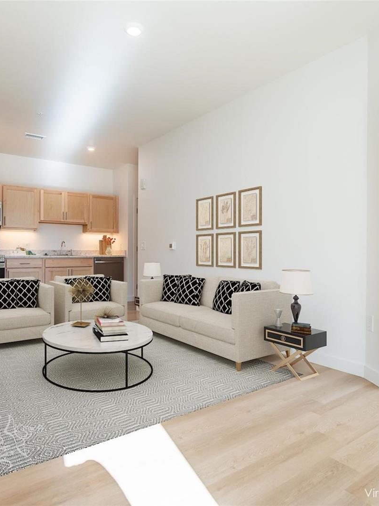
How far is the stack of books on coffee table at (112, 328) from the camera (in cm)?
313.1
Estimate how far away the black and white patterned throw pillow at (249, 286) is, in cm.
388.3
